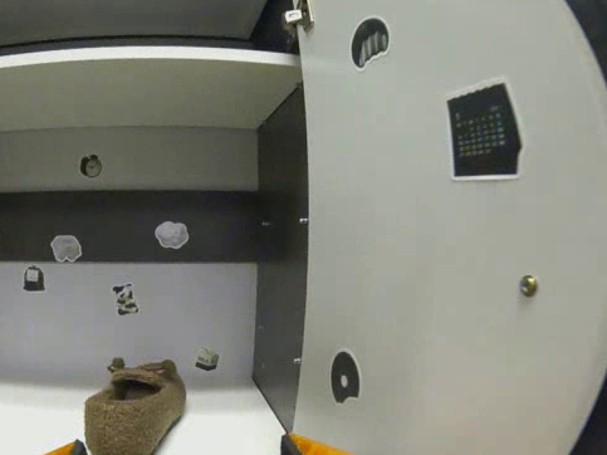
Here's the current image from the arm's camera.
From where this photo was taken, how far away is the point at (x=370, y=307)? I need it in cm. 25.9cm.
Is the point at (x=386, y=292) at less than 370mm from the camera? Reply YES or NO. YES.
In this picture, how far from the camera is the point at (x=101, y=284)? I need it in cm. 56.9cm.
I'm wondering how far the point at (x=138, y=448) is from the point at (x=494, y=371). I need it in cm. 33.9cm.
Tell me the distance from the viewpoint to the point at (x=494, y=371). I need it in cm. 15.2cm.
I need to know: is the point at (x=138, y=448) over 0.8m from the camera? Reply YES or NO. NO.
